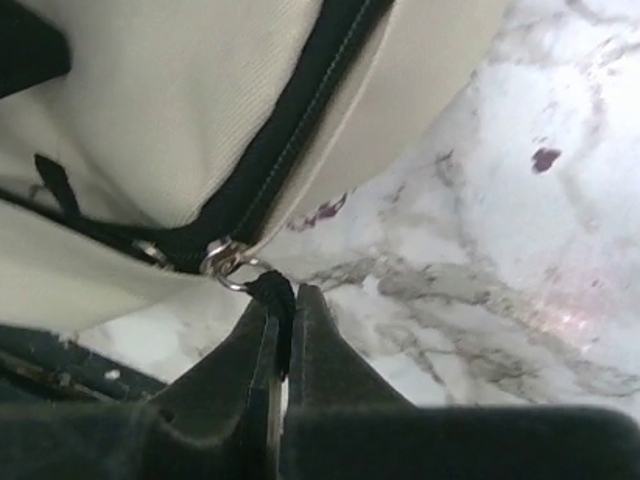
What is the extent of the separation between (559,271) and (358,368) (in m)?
0.150

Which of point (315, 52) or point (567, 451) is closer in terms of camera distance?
point (567, 451)

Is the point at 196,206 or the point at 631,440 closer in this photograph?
the point at 631,440

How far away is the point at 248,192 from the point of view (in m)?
0.153

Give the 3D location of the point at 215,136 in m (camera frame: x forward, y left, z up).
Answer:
(0.156, 0.027, 0.027)

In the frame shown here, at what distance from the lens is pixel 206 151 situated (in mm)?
159

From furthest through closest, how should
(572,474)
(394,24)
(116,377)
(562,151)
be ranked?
(116,377) > (562,151) > (394,24) > (572,474)

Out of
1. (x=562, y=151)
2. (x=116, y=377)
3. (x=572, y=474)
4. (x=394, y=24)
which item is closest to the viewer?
(x=572, y=474)

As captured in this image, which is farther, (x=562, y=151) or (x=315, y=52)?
(x=562, y=151)

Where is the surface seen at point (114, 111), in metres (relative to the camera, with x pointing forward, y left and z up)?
(0.175, 0.059, 0.037)

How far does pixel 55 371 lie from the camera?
0.257m

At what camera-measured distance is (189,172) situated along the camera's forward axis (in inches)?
6.39

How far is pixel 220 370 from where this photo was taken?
9.4cm

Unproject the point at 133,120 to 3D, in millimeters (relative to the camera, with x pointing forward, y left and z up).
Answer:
(171, 53, 34)

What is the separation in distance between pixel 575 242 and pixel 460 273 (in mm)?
42

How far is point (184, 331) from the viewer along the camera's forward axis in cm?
24.3

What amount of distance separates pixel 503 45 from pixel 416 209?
0.208 feet

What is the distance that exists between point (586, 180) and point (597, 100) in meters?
0.027

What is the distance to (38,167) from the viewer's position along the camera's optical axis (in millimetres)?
188

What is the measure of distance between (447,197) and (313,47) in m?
0.094

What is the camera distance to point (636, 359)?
22.4cm

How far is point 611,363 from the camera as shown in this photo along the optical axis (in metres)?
0.226

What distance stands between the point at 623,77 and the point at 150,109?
15.4 cm
